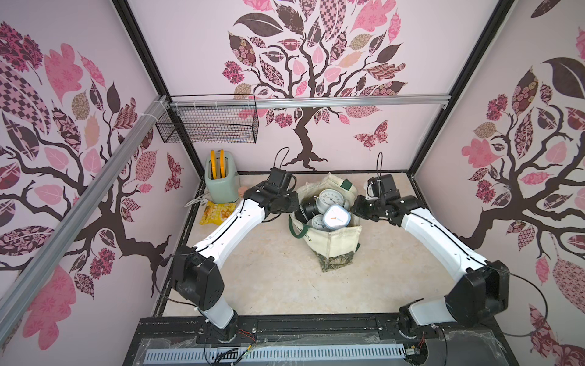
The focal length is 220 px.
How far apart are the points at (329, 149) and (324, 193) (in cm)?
35.9
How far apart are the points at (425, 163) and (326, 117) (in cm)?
59.8
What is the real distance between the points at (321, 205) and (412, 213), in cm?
38.3
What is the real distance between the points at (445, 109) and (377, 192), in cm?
62.1
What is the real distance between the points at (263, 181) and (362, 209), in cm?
34.2
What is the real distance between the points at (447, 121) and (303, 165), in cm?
70.9
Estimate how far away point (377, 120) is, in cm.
105.9
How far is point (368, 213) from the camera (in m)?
0.721
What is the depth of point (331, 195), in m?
0.925
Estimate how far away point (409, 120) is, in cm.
107.4
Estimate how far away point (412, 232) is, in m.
0.556
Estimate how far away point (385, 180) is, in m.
0.637
